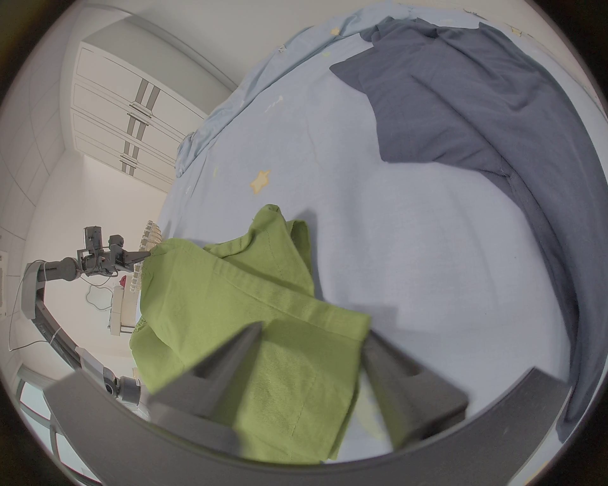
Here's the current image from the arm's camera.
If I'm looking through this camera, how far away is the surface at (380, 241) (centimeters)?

Looks like 9.0 cm.

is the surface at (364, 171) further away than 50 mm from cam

yep

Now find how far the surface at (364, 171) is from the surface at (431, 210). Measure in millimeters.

I get 55 mm.

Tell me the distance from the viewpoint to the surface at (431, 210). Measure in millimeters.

Roughly 77 mm from the viewpoint.

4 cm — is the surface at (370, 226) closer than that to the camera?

nope

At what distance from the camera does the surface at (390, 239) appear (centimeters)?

8.7 cm or so.

